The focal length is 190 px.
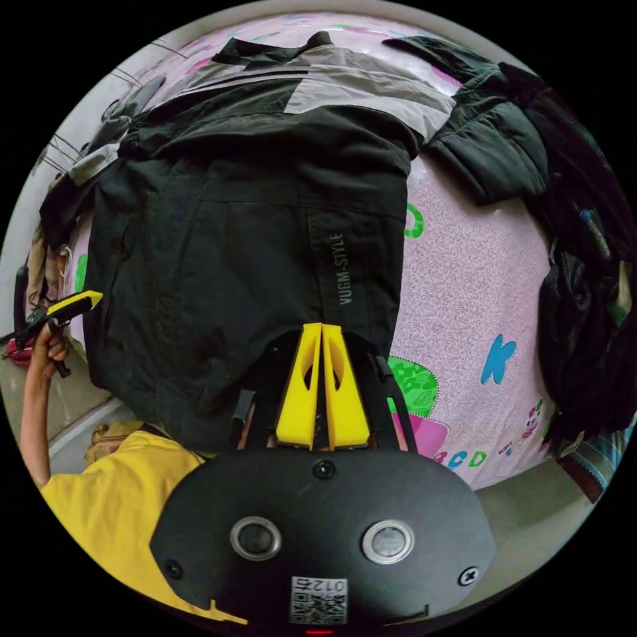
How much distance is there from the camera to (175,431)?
251mm

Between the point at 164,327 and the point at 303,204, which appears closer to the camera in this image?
the point at 303,204

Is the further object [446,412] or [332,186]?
[446,412]

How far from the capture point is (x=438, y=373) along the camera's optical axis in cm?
23.6

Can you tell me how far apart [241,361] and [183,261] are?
155 mm

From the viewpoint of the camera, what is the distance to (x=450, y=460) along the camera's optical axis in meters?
0.275

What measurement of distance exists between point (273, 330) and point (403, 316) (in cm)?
16.7

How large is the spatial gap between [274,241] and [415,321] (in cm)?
20.4

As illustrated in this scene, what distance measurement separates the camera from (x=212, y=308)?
0.698 feet

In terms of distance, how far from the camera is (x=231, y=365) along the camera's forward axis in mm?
211

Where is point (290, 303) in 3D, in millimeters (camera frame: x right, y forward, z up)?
(-32, 203, 24)

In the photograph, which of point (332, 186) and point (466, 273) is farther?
point (466, 273)

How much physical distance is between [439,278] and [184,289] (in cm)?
34.8

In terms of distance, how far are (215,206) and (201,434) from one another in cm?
35.8

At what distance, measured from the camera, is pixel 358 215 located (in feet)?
0.551

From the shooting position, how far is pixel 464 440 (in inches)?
10.43

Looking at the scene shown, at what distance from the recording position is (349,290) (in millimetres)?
196

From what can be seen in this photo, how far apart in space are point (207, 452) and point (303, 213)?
422mm

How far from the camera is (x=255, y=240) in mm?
190

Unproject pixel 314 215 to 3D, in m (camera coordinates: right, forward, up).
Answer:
(-0.006, 0.177, 0.117)

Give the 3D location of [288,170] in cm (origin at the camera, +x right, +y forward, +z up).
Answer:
(-3.7, 17.3, 18.4)
